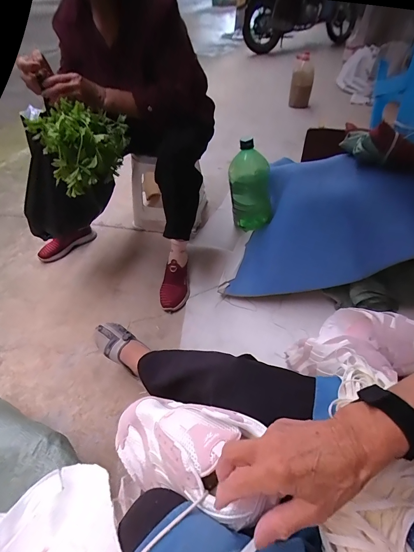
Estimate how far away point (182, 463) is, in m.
0.38
